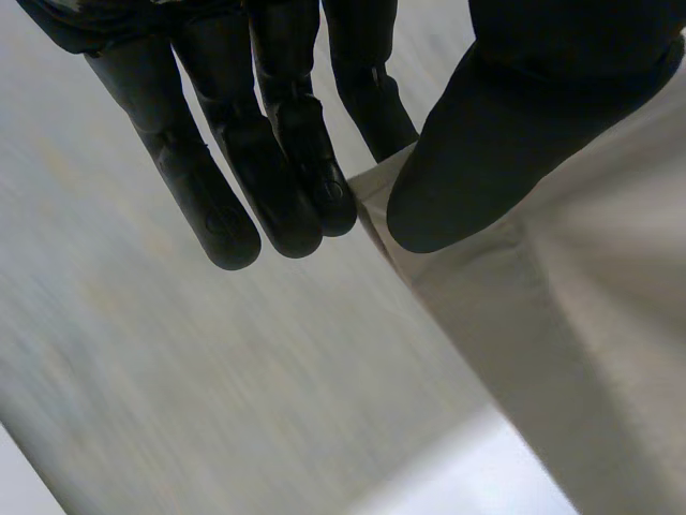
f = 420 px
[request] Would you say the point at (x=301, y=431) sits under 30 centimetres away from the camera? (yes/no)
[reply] No
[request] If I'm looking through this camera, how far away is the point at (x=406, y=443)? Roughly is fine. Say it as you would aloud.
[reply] Fifty-seven centimetres
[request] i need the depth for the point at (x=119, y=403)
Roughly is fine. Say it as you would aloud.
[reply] Fifty-three centimetres
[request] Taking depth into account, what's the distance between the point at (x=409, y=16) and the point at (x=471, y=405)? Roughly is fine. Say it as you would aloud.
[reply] Fifty-three centimetres
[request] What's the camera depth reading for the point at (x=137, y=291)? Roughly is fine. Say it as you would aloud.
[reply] Fifty-three centimetres
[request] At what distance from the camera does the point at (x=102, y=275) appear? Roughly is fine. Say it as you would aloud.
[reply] Fifty-two centimetres
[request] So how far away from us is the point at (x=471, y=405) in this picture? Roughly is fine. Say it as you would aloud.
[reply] Fifty-six centimetres
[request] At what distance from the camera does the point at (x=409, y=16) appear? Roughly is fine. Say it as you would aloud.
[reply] Fifty-six centimetres
